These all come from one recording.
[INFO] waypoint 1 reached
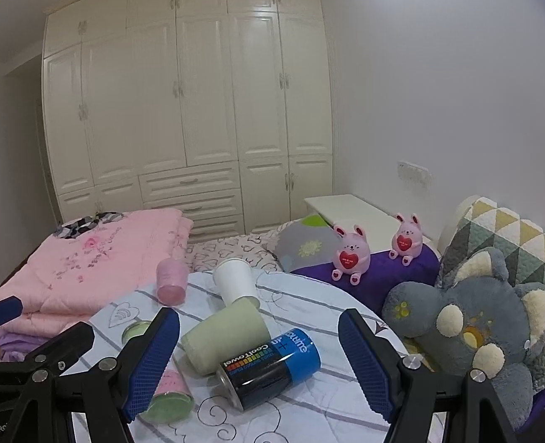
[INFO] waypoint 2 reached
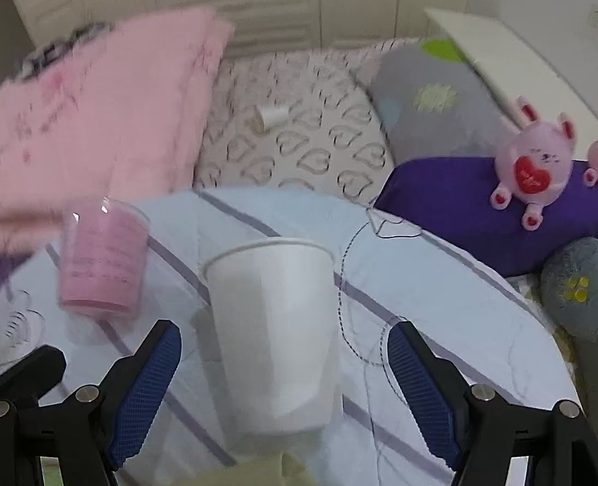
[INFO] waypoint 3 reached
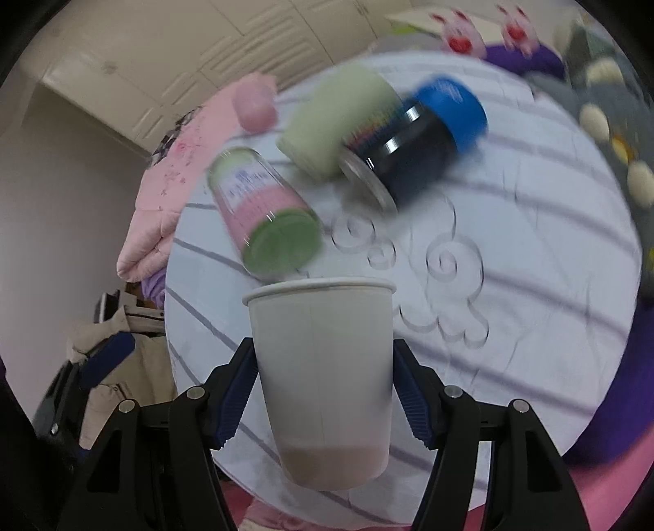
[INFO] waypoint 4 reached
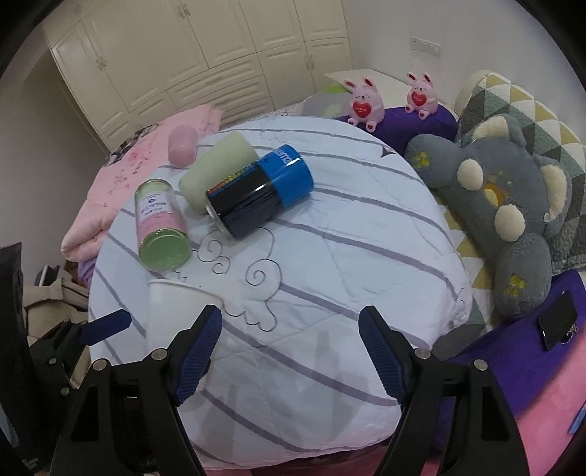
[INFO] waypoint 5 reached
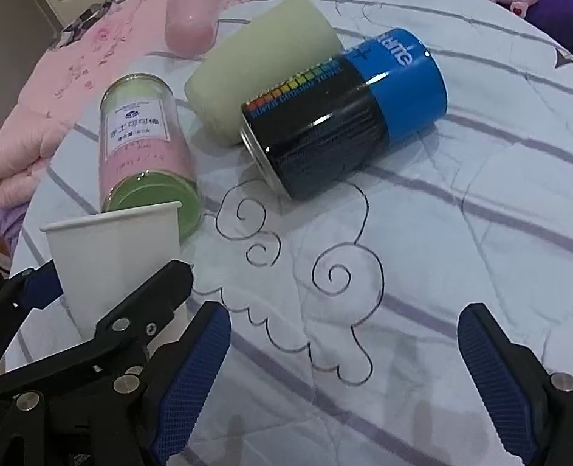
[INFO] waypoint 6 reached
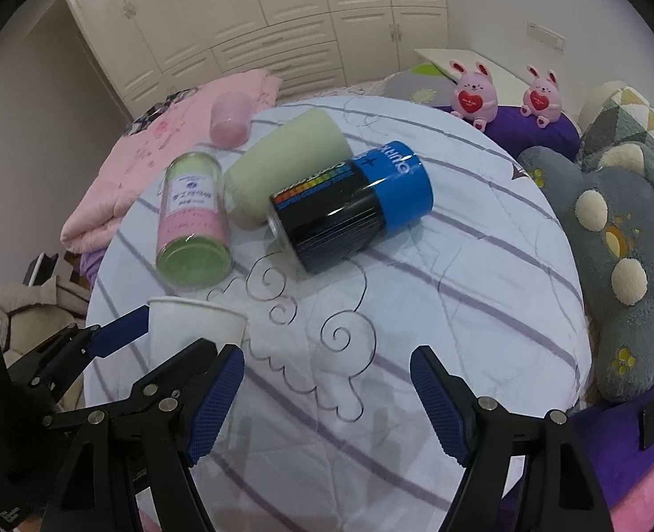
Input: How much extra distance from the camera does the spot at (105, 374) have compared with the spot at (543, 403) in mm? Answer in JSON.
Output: {"estimate_mm": 73}
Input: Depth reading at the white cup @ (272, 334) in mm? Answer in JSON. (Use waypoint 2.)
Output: {"estimate_mm": 148}
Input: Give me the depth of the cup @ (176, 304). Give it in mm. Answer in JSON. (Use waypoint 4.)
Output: {"estimate_mm": 157}
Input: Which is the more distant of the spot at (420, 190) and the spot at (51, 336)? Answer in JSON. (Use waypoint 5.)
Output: {"estimate": "spot at (51, 336)"}
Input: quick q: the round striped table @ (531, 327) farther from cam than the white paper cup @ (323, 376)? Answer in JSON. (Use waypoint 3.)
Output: {"estimate": true}
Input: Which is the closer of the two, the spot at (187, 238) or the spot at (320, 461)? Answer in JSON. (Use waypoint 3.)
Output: {"estimate": "spot at (320, 461)"}
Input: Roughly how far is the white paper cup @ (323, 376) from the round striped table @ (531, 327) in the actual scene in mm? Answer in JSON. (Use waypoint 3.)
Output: {"estimate_mm": 130}
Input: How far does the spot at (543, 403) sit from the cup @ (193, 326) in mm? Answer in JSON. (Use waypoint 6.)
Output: {"estimate_mm": 233}
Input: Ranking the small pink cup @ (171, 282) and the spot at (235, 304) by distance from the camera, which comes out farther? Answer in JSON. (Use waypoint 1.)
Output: {"estimate": "small pink cup @ (171, 282)"}
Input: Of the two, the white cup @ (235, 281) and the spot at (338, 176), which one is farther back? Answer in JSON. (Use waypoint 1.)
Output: {"estimate": "spot at (338, 176)"}
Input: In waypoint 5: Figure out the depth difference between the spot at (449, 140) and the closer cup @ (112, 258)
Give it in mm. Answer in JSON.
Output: {"estimate_mm": 56}
